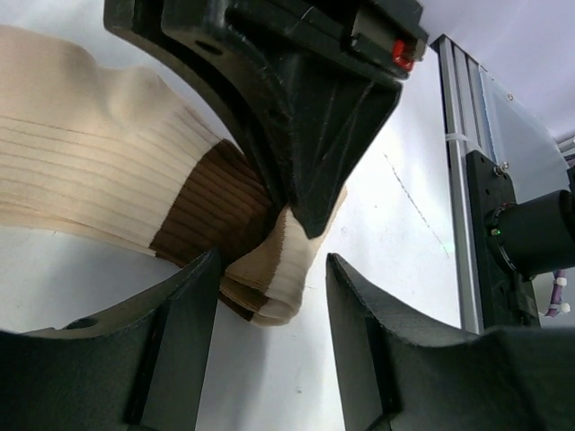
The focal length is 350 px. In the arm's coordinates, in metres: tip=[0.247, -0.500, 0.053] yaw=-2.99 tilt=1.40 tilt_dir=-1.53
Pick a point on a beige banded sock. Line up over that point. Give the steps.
Beige banded sock: pixel (109, 161)
Where the gripper would land: (271, 259)
Offset right in the image ≈ -0.070 m
Offset up in the image ≈ 0.045 m
Image right, in the arm's axes = (cos(yaw), sin(yaw)) = (cos(-2.99), sin(-2.99)) = (-0.989, -0.151)
Image up, in the arm's axes = (-sin(yaw), cos(yaw)) = (0.151, -0.989)
Move = offset right × image right + offset up × image up = -0.070 × (-0.989, -0.151) + 0.045 × (0.151, -0.989) = (0.076, -0.034) m
New position = tip + move = (0.247, -0.500) + (0.076, -0.034) = (0.323, -0.534) m
Distance to move = √(0.076² + (-0.034)²) = 0.083 m
Lined up already (within 0.02 m)? 0.083 ≥ 0.02, so no
